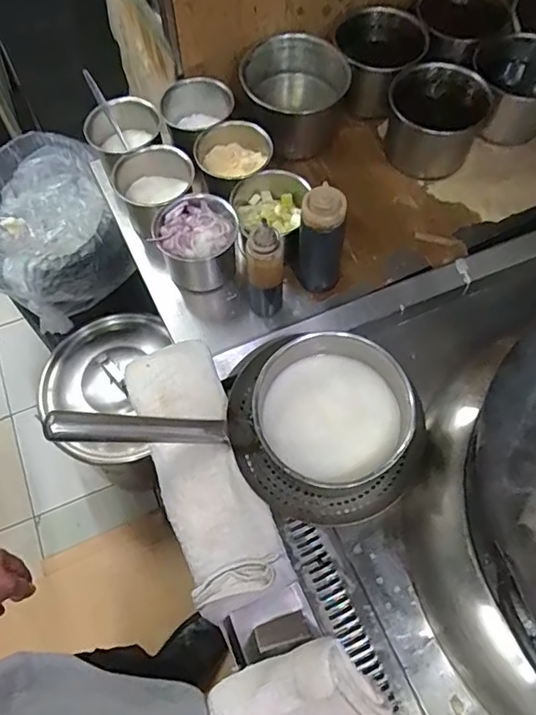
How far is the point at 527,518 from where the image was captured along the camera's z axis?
19.31 inches

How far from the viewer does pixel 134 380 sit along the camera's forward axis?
683 mm

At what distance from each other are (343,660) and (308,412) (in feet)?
0.83

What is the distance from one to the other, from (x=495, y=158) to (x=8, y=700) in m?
0.95

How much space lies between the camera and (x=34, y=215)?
3.740 ft

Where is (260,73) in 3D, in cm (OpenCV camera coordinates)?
(-1.2, -46.6, 89.4)

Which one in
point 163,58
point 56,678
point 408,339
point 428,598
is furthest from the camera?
point 163,58

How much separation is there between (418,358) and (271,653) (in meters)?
0.44

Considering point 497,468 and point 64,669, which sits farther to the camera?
point 497,468

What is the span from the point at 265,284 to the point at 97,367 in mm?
627

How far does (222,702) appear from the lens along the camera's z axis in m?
0.47

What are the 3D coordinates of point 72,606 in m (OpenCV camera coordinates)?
(-0.457, 0.583, 1.273)

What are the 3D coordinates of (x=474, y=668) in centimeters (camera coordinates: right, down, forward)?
(22.4, 33.7, 59.0)

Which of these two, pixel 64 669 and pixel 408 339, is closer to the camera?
pixel 64 669

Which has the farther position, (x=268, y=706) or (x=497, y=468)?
(x=497, y=468)

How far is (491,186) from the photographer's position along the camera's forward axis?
0.87 m

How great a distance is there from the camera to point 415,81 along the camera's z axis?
0.87 m

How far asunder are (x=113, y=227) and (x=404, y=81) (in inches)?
24.16

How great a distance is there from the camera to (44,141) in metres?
1.20

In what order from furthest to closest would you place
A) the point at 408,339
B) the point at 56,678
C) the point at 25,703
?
the point at 408,339 → the point at 56,678 → the point at 25,703

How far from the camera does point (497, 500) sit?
19.87 inches

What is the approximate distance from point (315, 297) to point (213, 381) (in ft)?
0.69

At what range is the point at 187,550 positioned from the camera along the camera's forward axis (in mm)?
609
